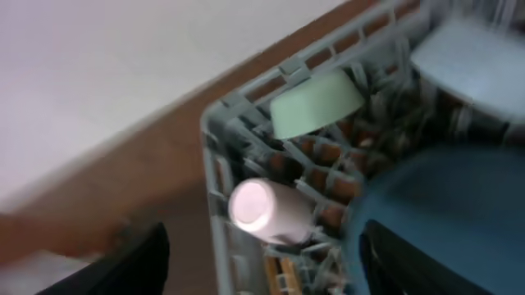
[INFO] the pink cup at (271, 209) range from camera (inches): 10.6
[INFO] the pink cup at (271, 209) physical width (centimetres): 6.2
